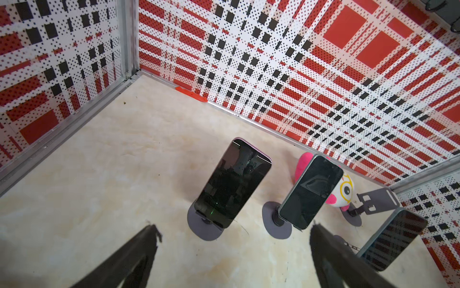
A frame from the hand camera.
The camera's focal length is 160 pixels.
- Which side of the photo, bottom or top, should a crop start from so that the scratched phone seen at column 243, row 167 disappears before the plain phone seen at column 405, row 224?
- top
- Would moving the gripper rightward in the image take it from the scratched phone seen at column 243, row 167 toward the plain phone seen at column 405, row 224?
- yes
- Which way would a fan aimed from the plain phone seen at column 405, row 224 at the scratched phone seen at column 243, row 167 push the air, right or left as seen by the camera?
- left
